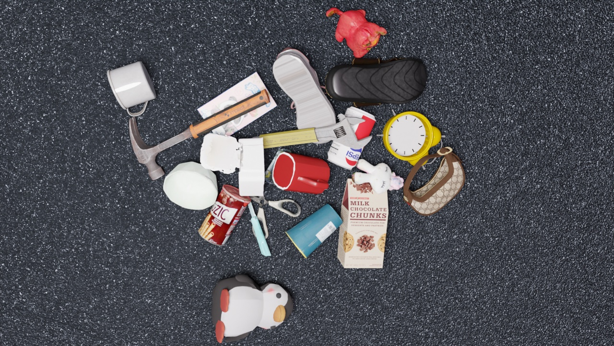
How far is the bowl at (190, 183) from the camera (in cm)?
96.4
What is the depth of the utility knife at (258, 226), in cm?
103.0
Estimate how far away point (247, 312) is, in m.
0.96
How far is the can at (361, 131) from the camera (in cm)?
100.6
